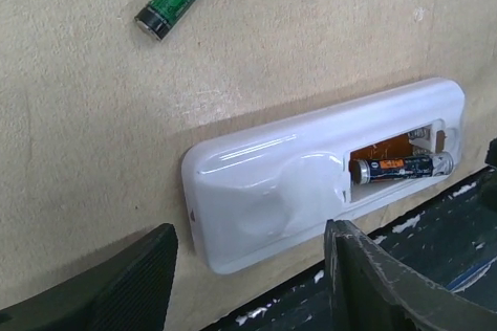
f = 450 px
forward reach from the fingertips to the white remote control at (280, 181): 0.015 meters
